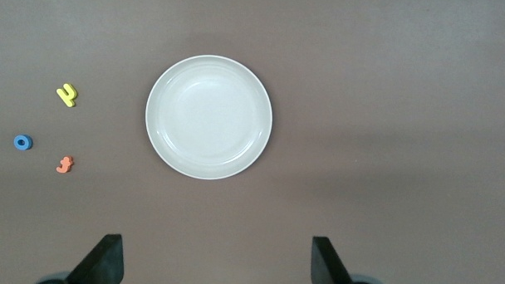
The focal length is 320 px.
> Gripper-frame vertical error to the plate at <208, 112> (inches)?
up: 1.6
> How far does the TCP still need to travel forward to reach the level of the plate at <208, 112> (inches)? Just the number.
14.4
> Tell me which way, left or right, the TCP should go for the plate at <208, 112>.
left
